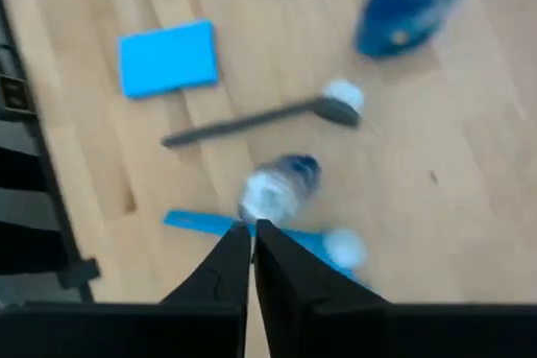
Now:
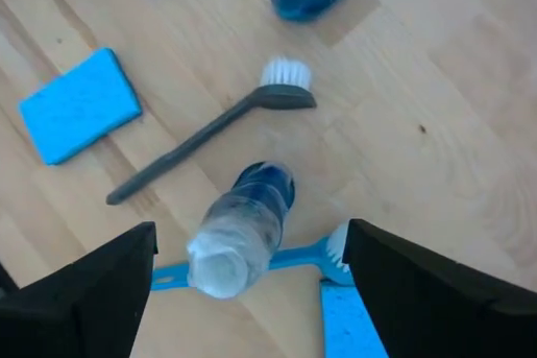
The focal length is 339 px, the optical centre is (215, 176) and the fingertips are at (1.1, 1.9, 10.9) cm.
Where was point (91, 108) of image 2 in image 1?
[177, 64]
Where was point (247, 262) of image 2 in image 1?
[284, 203]
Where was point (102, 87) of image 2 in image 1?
[193, 51]
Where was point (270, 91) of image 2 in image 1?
[328, 103]
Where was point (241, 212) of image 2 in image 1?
[286, 172]
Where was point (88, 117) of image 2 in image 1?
[173, 70]
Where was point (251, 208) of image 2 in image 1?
[292, 173]
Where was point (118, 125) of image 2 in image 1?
[194, 85]
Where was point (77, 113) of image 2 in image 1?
[166, 63]
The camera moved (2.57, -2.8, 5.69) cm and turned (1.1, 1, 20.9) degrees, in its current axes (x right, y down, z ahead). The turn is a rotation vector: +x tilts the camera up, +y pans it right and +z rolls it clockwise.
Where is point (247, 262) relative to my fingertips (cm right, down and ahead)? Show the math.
Match in image 1: (284, 203)
Lens distortion: small
Without the rotation = (284, 203) rotated by (-1.1, -1, -20.9) degrees = (284, 184)
Shift in y = 184 - 262 = -78 px
Pixels from centre = 184 - 176 = 8 px
Depth = (focal length · move down - pixels from centre · move ahead) / shift = (339 · (-2.8) - 8 · 5.69) / (-78) = (-949.2 - 45.52) / (-78) = -994.72 / (-78) = 12.8 cm
Right of the camera = (x - centre x) · depth / focal length = (247 - 215) · 12.8 / 339 = 1.2 cm
Down from the camera = (y - centre y) · depth / focal length = (262 - 176) · 12.8 / 339 = 3.2 cm
Offset = (right, down, depth) - fingertips = (1.2, 3.2, 12.8) - (1.1, 1.9, 10.9) = (0.1, 1.3, 1.9) cm
Between the fingers? no
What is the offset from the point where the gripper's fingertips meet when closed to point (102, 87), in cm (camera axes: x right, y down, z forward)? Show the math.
Match in image 1: (193, 51)
Lens distortion: small
Without the rotation = (193, 51) rotated by (-1.1, -1, -20.9) degrees = (146, 75)
Shift in x = 146 - 102 = 44 px
Pixels from centre = 146 - 215 = -69 px
Depth = (focal length · move right - pixels from centre · move ahead) / shift = (339 · 2.57 - (-69) · 5.69) / 44 = (871.23 - (-392.61)) / 44 = 1263.84 / 44 = 28.7 cm
Right of the camera = (x - centre x) · depth / focal length = (102 - 215) · 28.7 / 339 = -9.6 cm
Down from the camera = (y - centre y) · depth / focal length = (87 - 176) · 28.7 / 339 = -7.5 cm
Offset = (right, down, depth) - fingertips = (-9.6, -7.5, 28.7) - (1.1, 1.9, 10.9) = (-10.7, -9.4, 17.8) cm
Between the fingers? no
